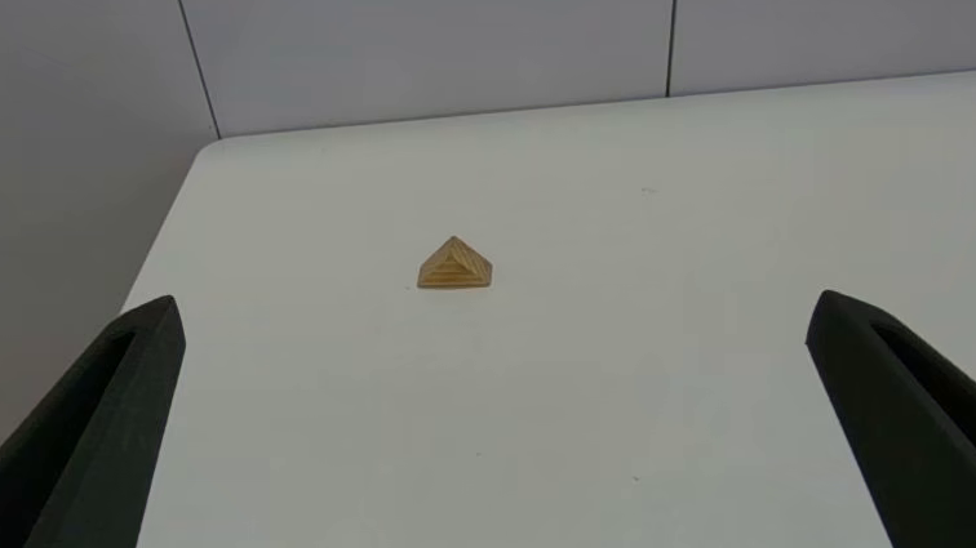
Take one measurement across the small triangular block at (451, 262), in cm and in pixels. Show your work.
Physical size ≈ 4.3 cm
Edges: (424, 262), (489, 262)
Apparent size = 489 - 424 = 65 px
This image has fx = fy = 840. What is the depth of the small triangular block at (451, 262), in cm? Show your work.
Distance = focal length × physical size / apparent size = 840 × 4.3 / 65 = 55.6 cm
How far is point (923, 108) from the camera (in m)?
0.672
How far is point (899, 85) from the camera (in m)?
0.709
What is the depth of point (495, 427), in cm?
44.4
